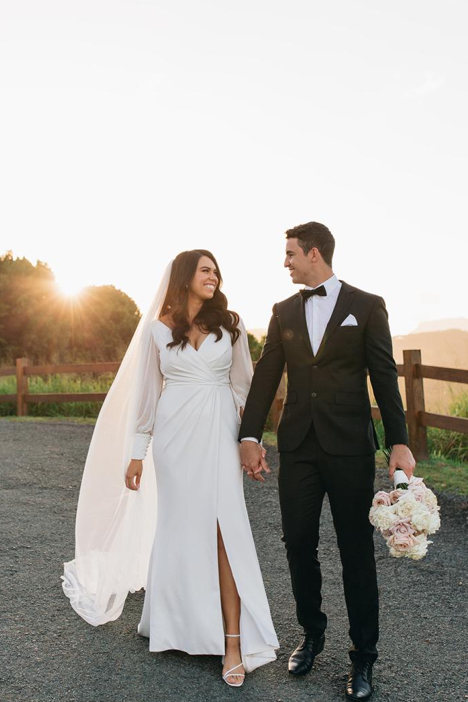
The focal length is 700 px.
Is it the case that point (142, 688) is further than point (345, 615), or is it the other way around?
point (345, 615)

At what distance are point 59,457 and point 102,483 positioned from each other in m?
5.31

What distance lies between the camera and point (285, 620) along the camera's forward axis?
405cm

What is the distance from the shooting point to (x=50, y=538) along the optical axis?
5.70 metres

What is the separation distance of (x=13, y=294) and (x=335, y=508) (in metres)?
30.1

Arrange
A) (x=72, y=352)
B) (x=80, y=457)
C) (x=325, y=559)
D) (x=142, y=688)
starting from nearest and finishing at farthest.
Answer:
1. (x=142, y=688)
2. (x=325, y=559)
3. (x=80, y=457)
4. (x=72, y=352)

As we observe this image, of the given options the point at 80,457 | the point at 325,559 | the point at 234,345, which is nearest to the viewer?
the point at 234,345

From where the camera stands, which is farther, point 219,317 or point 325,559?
point 325,559

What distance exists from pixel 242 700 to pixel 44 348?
91.9 ft

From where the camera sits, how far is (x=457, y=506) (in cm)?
662

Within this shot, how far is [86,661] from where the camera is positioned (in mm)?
3516

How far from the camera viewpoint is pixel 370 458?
11.0 feet

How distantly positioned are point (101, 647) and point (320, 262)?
227 centimetres

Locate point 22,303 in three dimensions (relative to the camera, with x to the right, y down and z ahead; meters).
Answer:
(-9.26, -2.08, 30.89)

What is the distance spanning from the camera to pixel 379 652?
3.64 metres

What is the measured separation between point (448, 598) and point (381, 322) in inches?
82.0

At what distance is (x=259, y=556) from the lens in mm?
5322

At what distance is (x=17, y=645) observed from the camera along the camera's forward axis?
3701mm

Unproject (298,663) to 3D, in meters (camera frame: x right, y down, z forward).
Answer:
(0.30, 1.47, 3.36)

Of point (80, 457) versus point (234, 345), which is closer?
point (234, 345)

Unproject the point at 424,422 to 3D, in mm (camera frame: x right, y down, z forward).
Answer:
(2188, 819, 8083)

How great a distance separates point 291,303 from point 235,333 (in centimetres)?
44

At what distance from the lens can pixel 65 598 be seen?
4422mm
